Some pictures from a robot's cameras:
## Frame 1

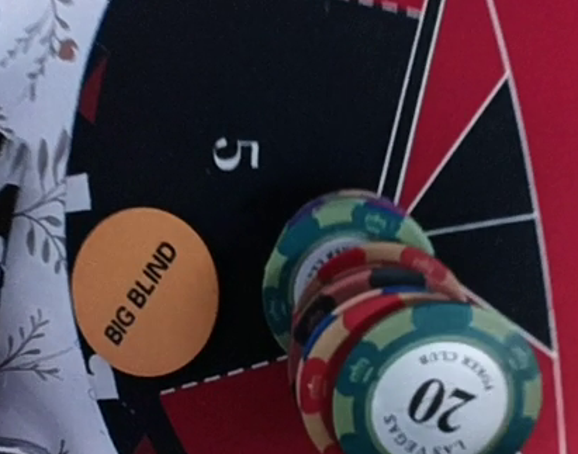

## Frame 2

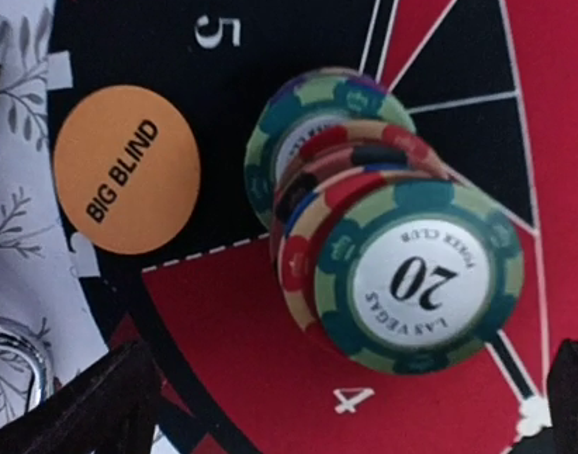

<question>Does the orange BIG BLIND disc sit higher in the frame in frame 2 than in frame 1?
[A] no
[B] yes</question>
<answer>B</answer>
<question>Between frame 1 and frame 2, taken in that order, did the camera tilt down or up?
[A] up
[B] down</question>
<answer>B</answer>
